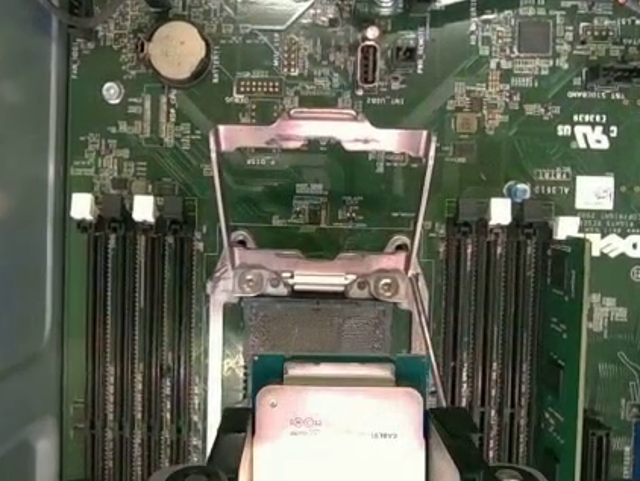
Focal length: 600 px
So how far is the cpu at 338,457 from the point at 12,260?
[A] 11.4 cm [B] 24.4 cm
A
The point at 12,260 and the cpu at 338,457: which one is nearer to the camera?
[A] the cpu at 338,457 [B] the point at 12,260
A
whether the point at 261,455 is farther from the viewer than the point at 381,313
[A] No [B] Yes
A
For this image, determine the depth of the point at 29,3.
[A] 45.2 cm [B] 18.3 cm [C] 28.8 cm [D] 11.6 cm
B
